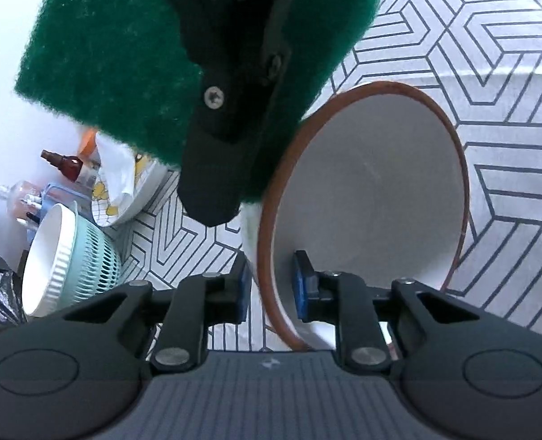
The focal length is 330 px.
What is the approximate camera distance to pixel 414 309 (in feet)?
0.256

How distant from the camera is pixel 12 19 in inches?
15.05

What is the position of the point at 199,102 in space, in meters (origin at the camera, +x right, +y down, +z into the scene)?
(-0.016, -0.025, 0.069)

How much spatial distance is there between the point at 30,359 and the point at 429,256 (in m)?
0.160

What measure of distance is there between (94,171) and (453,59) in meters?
0.569

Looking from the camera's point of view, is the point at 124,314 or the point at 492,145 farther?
the point at 492,145

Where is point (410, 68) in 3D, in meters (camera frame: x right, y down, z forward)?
(0.103, -0.108, 0.212)

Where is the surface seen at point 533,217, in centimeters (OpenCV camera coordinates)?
(13.6, 0.4, 13.4)

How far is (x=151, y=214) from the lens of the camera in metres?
0.386

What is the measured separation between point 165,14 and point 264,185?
0.057m

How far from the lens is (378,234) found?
0.151 meters

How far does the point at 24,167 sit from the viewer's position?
473 mm

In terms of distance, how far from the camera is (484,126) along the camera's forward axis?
0.165m

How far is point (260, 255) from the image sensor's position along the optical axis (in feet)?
0.339

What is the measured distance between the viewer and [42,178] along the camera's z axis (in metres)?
0.501

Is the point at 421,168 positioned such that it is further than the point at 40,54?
Yes

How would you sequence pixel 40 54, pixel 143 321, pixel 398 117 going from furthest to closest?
1. pixel 398 117
2. pixel 143 321
3. pixel 40 54

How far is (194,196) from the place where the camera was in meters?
0.088

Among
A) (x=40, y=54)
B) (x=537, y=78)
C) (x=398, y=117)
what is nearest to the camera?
(x=40, y=54)

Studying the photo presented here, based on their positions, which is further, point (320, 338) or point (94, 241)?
point (94, 241)

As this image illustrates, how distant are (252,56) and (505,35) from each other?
0.218 metres

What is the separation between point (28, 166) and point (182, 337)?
59.2 cm

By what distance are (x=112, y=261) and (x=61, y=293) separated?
80 millimetres
